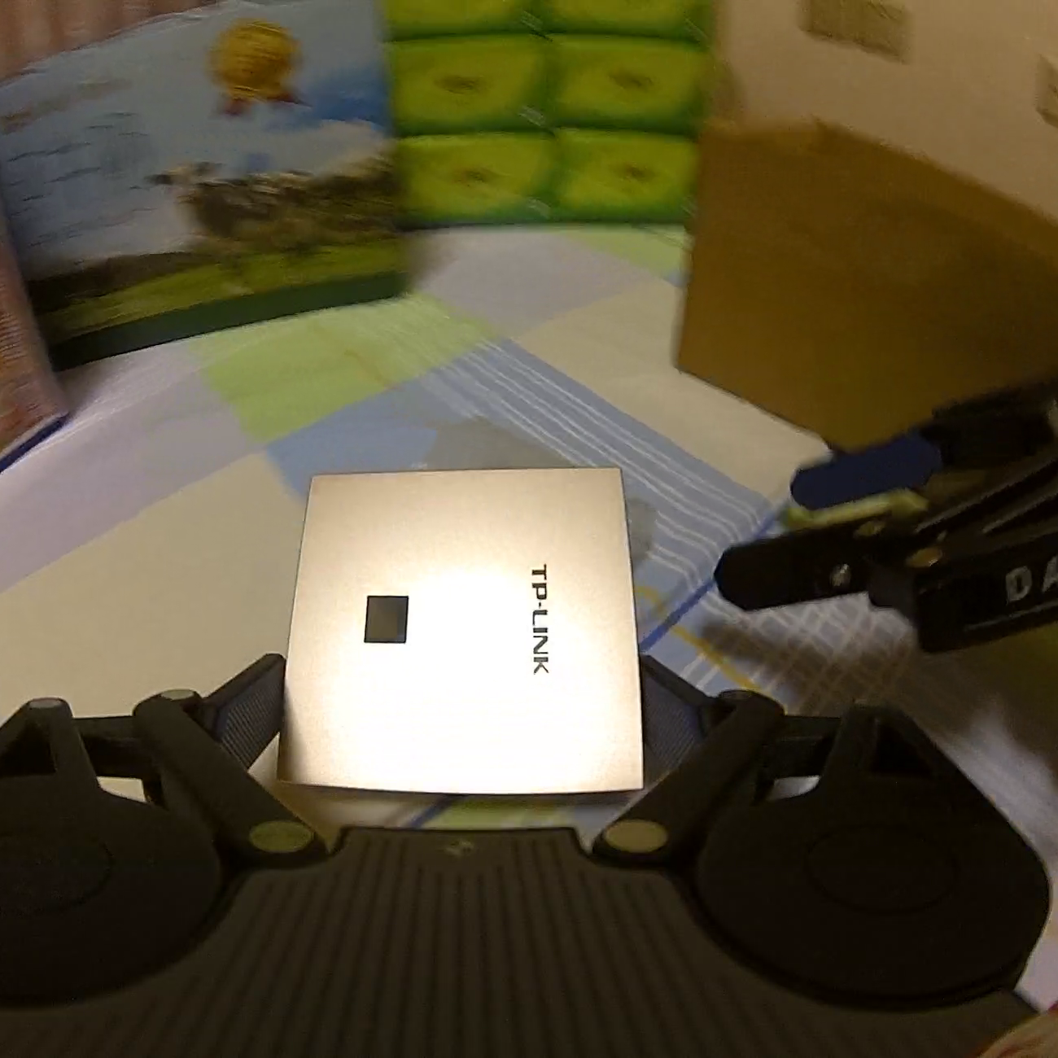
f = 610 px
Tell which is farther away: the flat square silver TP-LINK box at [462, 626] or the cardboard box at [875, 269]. The cardboard box.
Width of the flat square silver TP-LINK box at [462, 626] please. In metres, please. 0.083 m.
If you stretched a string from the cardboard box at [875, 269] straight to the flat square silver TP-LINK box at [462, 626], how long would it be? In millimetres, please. 212 mm.
